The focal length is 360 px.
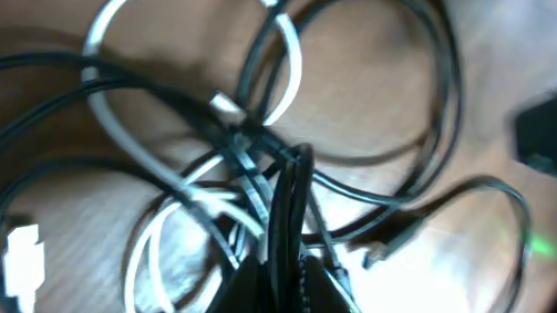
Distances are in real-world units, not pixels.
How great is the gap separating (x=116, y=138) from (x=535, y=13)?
0.854 feet

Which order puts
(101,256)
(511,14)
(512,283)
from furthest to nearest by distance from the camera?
(512,283), (511,14), (101,256)

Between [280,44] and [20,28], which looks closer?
[20,28]

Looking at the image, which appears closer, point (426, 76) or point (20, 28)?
point (20, 28)

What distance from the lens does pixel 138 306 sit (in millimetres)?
151

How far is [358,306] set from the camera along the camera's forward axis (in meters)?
0.201

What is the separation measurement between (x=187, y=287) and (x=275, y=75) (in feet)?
0.332

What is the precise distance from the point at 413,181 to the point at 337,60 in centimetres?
8.4

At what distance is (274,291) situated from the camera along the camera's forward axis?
7.6cm

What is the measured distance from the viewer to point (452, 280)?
9.01 inches

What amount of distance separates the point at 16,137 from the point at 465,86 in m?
0.223

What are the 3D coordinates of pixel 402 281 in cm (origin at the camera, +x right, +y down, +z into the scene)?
(7.3, 7.4, 21.2)

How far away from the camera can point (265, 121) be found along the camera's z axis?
6.36 inches

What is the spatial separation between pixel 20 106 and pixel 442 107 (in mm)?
202

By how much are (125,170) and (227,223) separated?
4.9cm

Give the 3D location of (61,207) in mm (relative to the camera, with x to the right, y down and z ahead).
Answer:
(-81, 19, 134)

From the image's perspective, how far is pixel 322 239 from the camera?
17.9 cm

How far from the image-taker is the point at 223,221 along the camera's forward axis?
0.160m

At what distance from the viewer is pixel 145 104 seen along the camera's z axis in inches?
5.55

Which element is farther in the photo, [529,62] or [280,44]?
[529,62]

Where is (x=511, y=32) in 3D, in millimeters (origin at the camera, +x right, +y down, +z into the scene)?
(146, -78, 221)

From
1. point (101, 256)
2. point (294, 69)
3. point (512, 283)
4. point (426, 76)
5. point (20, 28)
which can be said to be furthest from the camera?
point (512, 283)

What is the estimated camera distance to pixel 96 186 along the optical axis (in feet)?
0.453
